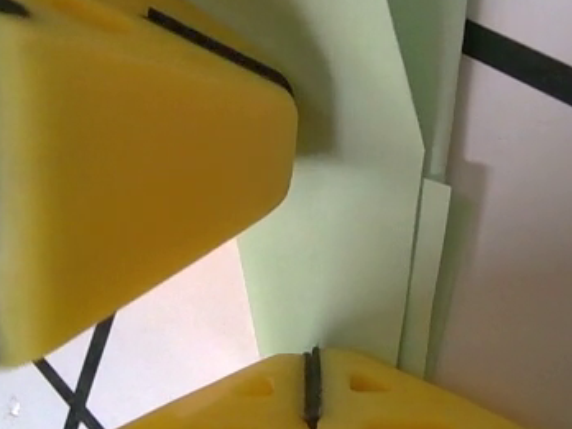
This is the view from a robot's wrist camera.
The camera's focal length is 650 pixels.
> Is the spot at 424,332 more remote from the camera than the spot at 58,239?
Yes
> Measure the straight-line distance from the spot at 531,396 to the spot at 424,332. Report lengths in millimetres.
roughly 15 millimetres
> Can you tell how far the spot at 61,424 is from the camera, in millimetres?
144 millimetres, roughly.
> Tell me the distance from the viewpoint to the spot at 94,249. Report lengths in millimetres.
Roughly 66 millimetres.
> Give me the range from the camera to the spot at 258,321. Report lengths in millimetres.
Its depth is about 105 millimetres.
